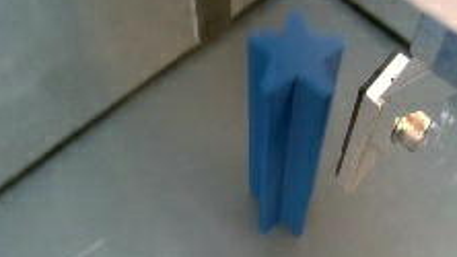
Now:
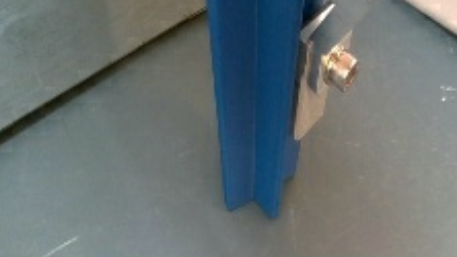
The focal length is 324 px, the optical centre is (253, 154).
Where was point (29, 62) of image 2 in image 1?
[59, 101]
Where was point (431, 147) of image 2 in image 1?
[388, 151]
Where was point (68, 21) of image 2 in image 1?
[89, 65]
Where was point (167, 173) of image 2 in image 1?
[174, 185]
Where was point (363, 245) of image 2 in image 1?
[330, 234]
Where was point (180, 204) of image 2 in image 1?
[184, 209]
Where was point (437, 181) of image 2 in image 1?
[392, 180]
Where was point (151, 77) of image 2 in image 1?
[157, 105]
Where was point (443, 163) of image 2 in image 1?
[398, 164]
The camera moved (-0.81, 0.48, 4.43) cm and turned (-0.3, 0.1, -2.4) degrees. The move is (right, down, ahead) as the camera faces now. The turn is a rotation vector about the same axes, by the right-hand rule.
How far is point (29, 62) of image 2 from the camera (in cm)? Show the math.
Same point in image 1: (59, 101)
Lens distortion: small, but non-square pixels can throw off triangulation
Depth ≈ 18.6 cm
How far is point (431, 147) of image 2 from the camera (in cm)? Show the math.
Same point in image 1: (388, 151)
Lens distortion: small
With the camera's turn undone = (388, 151) rotated by (0.3, -0.1, 2.4) degrees = (387, 155)
Parallax in x = 387 - 431 = -44 px
Pixels from centre = 387 - 253 = 134 px
Depth = (focal length · move right - pixels from centre · move ahead) / parallax = (324 · (-0.81) - 134 · 4.43) / (-44) = (-262.44 - 593.62) / (-44) = -856.06 / (-44) = 19.5 cm
